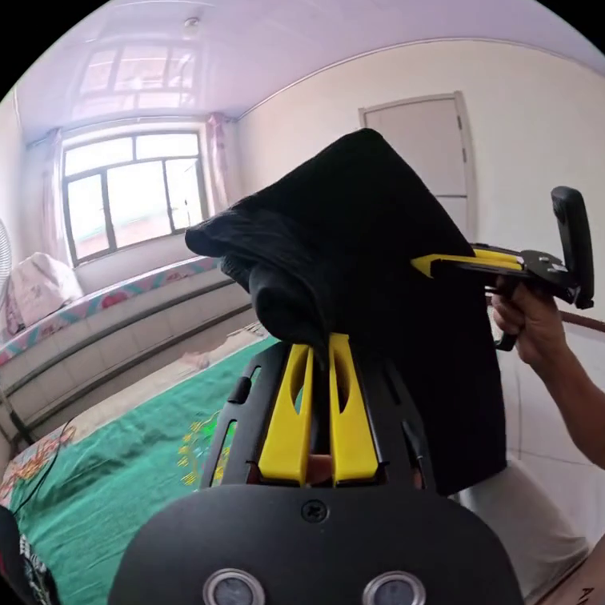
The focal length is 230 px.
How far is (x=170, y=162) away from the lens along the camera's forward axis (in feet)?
8.832

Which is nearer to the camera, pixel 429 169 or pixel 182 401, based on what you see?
pixel 182 401

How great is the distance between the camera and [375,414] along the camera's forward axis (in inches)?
2.79

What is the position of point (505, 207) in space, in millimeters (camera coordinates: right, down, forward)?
(1671, -899, 1350)

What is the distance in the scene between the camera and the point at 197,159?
2.953 metres

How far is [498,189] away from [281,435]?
232.9cm

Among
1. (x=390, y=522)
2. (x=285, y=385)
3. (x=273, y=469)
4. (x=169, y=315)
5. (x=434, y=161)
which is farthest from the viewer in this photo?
(x=434, y=161)

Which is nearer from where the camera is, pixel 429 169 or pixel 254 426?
pixel 254 426

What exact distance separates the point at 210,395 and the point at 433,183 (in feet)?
7.576

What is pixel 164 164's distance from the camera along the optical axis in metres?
2.613

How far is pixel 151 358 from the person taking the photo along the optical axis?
1.135m

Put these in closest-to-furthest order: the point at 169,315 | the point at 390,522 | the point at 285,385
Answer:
the point at 390,522 < the point at 285,385 < the point at 169,315

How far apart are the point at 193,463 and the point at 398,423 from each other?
47.5 centimetres

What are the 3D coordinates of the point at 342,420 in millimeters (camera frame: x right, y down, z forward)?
(13, 41, 70)

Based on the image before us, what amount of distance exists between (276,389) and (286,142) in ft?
10.769

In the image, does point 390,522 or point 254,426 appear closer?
point 390,522

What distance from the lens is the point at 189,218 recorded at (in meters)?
3.072

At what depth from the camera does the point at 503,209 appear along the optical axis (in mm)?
1365

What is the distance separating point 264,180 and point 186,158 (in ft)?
4.234

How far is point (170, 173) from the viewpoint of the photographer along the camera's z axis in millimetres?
2736

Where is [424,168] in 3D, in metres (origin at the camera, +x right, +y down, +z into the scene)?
(1.082, -1.293, 1.727)

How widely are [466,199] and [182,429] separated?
241.7cm

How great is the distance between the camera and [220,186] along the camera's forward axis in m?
3.038
